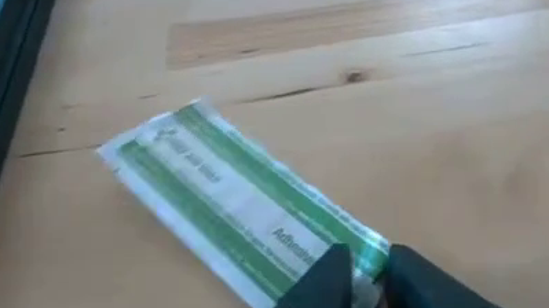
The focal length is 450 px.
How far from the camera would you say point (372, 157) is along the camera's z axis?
0.116 m

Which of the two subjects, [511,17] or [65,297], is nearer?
[65,297]

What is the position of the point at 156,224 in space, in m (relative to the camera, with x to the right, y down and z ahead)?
(-0.029, 0.018, 0.117)

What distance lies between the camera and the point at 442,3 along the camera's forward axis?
0.148 m

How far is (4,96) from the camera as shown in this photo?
0.151m

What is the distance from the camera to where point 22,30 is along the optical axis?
0.545 ft

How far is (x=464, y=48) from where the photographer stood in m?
0.136

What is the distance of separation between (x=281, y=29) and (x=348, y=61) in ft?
0.093

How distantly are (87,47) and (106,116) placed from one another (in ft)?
0.111

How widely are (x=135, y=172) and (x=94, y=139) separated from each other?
0.024 meters

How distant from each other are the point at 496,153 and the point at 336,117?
45 millimetres

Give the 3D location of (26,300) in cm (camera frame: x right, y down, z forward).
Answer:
(-6.1, 3.7, 11.6)

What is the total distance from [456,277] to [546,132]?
5.1 cm

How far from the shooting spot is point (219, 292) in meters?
0.104

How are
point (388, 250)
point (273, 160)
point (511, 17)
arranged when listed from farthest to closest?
point (511, 17) > point (273, 160) > point (388, 250)

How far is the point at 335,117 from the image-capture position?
0.125m

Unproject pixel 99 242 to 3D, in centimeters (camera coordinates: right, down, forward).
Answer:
(-4.3, 2.3, 11.7)

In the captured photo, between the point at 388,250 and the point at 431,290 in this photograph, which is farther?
the point at 388,250

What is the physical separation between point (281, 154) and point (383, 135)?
28mm

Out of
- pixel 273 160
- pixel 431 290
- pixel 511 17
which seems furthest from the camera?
pixel 511 17

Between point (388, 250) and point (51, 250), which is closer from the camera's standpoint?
point (388, 250)

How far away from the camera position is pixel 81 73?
0.507 ft

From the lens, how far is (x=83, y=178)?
130 mm
